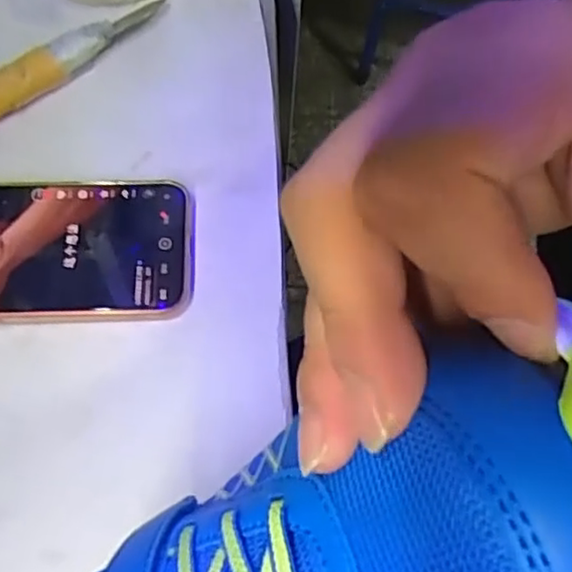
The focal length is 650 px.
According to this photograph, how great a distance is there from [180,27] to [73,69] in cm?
7.7

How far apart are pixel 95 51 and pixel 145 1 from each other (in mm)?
57

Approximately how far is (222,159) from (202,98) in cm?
4.8

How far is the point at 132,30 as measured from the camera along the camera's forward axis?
0.406 m

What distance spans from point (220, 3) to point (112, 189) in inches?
6.67

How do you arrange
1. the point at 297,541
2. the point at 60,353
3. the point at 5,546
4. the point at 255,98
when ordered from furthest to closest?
the point at 255,98 → the point at 60,353 → the point at 5,546 → the point at 297,541

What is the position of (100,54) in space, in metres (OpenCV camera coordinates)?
(-0.117, -0.146, 0.397)

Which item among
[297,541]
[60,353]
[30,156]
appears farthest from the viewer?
[30,156]

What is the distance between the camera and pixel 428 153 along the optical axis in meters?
0.108

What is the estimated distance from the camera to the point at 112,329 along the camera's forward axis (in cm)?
33.1

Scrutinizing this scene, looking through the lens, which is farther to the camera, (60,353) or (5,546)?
(60,353)

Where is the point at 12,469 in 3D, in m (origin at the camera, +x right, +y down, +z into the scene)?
(-0.129, 0.086, 0.305)

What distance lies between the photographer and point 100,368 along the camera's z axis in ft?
1.069

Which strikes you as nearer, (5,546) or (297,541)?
(297,541)

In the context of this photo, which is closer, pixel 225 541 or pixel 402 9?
pixel 225 541

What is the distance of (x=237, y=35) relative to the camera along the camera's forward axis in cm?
42.4

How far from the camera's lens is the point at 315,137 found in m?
1.581

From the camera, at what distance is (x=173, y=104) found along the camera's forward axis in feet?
1.293

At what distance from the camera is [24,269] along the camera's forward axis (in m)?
0.330

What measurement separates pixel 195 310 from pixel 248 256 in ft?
0.136

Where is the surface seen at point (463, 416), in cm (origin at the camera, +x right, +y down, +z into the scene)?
(3.1, 2.3, 11.8)

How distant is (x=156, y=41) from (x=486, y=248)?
0.350 meters

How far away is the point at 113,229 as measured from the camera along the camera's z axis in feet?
1.122
